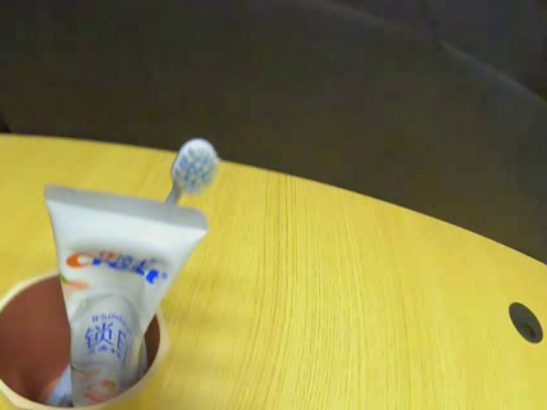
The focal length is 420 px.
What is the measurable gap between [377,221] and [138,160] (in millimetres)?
261

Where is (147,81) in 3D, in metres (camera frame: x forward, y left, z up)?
(0.378, 0.107, 0.140)

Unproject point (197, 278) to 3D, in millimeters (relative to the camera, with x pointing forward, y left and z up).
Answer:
(300, 56, -62)

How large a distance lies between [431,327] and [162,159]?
32.4 cm

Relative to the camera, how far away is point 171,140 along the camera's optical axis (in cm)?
43.9

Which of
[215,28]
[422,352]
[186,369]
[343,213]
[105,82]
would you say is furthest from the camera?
[343,213]

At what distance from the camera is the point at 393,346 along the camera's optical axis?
0.951 ft

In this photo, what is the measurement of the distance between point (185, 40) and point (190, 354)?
0.292 m

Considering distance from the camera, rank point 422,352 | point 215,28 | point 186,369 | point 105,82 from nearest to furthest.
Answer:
point 186,369 → point 422,352 → point 215,28 → point 105,82

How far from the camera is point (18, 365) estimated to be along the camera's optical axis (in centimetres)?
14.1

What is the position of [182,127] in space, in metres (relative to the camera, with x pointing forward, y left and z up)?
(0.423, 0.088, 0.092)

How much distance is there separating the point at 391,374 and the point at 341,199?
0.750 feet

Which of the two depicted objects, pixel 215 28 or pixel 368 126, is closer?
pixel 215 28

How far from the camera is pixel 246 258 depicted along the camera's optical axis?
1.091ft

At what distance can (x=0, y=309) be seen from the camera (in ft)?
0.439

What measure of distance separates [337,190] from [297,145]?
0.077 m

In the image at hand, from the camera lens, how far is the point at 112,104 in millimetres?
404

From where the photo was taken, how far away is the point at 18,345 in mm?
143

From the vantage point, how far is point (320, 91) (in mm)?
373

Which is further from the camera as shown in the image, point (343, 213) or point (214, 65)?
point (343, 213)

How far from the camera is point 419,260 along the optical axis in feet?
1.291

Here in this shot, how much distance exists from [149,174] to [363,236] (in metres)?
0.223

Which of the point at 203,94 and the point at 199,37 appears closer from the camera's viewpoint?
the point at 199,37
